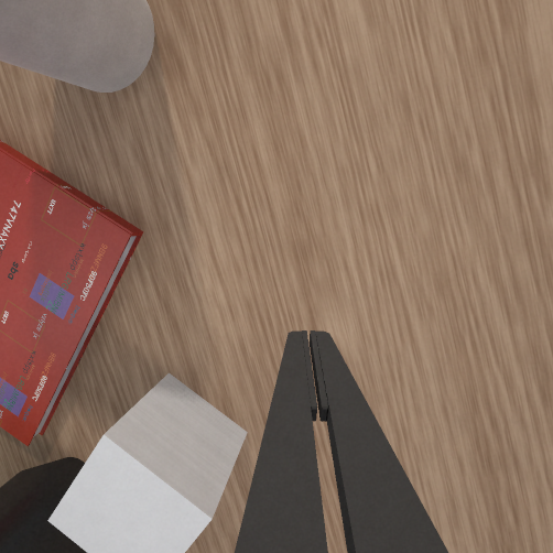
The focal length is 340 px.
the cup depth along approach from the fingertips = 5.2 centimeters.
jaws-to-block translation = 5.6 centimeters left / 7.0 centimeters down / 0.2 centimeters forward.
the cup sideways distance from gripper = 7.6 centimeters left.
